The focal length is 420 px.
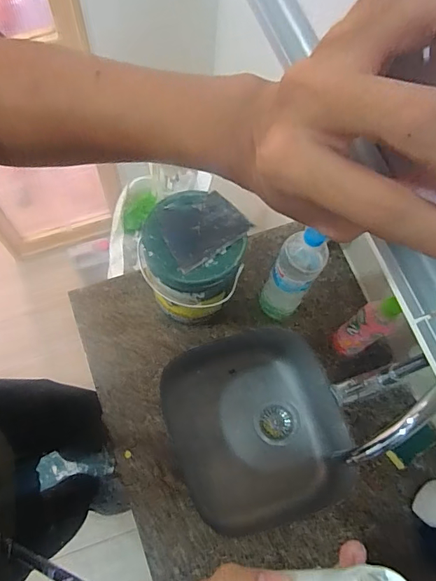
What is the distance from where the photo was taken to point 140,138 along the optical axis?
0.255 metres

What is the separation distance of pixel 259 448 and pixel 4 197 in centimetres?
197.6

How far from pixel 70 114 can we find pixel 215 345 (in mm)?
855

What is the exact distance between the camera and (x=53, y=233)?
6.919 feet

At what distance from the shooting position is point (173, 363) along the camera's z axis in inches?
40.97

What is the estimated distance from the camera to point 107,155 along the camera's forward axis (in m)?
0.284

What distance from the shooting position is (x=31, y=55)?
267mm

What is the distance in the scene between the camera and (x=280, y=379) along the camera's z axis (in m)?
1.075

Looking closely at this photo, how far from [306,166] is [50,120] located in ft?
0.595

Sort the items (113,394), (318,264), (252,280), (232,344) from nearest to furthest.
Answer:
(318,264) → (113,394) → (252,280) → (232,344)

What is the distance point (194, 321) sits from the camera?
909 millimetres

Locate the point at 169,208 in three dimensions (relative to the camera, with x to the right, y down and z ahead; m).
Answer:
(-0.087, -0.137, 0.756)

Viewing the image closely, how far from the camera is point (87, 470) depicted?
1333mm

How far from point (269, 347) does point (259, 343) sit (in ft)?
0.089

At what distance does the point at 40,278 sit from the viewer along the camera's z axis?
1996 millimetres

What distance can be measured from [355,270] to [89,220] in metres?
1.534

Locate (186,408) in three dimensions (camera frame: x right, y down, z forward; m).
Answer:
(-0.083, 0.311, 1.043)

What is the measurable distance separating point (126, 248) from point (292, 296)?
20.84 inches

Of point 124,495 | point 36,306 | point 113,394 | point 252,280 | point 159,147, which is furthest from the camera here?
point 36,306

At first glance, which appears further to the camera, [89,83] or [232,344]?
[232,344]

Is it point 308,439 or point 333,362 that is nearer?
point 333,362

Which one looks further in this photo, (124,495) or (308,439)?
(124,495)

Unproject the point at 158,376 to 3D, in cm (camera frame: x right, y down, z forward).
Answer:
(-12.6, 18.5, 84.8)
